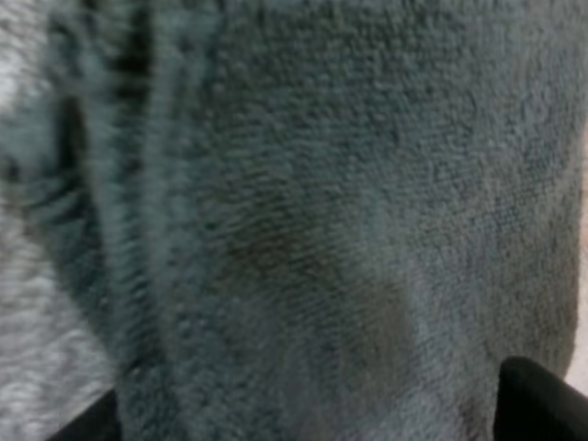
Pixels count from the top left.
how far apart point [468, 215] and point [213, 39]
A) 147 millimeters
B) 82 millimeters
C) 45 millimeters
B
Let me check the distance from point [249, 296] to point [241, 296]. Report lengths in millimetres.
2 millimeters.
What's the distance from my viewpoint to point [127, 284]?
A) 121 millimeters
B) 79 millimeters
B
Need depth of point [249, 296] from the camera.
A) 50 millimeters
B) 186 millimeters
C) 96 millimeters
C
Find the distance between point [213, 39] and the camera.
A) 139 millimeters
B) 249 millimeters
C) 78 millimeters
C
